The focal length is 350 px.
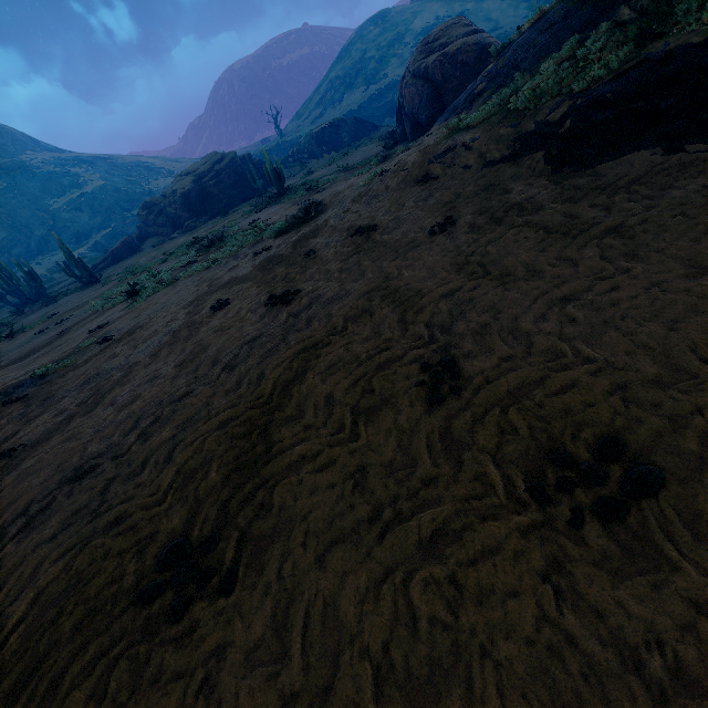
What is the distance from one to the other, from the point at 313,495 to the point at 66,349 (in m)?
11.6

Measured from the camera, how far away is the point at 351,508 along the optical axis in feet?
8.42

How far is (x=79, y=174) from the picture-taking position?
220 feet

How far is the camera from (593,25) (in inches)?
336

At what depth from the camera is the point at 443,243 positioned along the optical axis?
5.76 m

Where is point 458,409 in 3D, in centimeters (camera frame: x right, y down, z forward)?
(87, 46, 293)

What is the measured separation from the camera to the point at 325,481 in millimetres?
2824

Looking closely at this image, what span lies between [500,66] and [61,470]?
620 inches

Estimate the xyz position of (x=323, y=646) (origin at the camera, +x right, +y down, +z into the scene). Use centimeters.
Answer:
(-17, 160, 194)

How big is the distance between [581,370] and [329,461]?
2147mm

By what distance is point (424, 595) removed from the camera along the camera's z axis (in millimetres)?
1935

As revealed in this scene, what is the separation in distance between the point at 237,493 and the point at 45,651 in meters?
1.61

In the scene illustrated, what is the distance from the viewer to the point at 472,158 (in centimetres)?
799

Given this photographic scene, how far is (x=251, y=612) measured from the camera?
2.22m

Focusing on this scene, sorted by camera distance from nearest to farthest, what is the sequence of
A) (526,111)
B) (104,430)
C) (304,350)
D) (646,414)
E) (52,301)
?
(646,414), (304,350), (104,430), (526,111), (52,301)

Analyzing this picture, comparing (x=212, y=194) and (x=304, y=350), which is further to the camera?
(x=212, y=194)

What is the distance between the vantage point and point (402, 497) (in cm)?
247

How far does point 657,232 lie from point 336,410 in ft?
12.8

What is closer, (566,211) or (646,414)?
(646,414)

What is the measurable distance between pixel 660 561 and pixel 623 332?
73.1 inches

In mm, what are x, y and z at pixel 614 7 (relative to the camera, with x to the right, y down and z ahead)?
(5962, -7937, 8102)

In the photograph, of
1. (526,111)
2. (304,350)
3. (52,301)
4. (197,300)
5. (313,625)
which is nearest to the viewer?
(313,625)

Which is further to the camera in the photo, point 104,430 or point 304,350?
point 104,430
